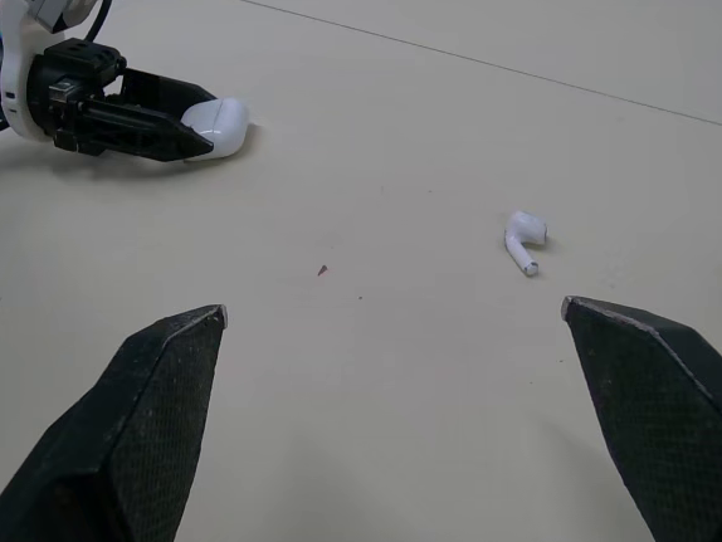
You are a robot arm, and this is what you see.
- Checking: how far is the case seen at (219,123) from my camera right now?
Options: 20.6 centimetres | 29.7 centimetres
- 29.7 centimetres
- What's the depth to the spot at (706,123)?
Options: 17.1 centimetres | 27.3 centimetres | 10.8 centimetres
- 27.3 centimetres
- From where the camera sits, does the spot at (649,503) lie nearer than the spot at (167,133)?
Options: Yes | No
- Yes
- Which one is less deep in the scene, the spot at (293,25) or the spot at (156,151)?
Options: the spot at (293,25) | the spot at (156,151)
- the spot at (156,151)
- Guess how far the spot at (593,394) is from the lens.
Options: 9.4 centimetres | 4.3 centimetres
- 9.4 centimetres
- For this image, determine the depth of the spot at (141,73).
Options: 67.4 centimetres | 31.3 centimetres | 14.5 centimetres | 6.7 centimetres
- 31.3 centimetres
